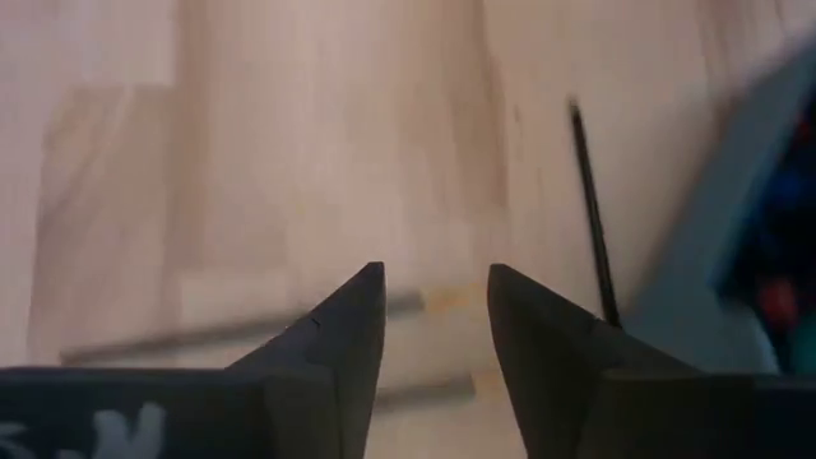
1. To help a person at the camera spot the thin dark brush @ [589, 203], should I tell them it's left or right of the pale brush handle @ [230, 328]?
right
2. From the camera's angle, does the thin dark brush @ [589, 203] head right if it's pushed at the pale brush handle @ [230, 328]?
no
